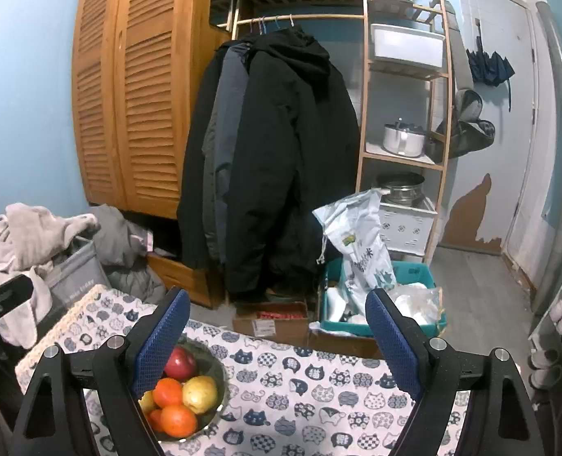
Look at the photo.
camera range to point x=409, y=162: 27.8 inches
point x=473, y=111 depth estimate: 24.0 inches
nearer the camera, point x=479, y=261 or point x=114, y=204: point x=114, y=204
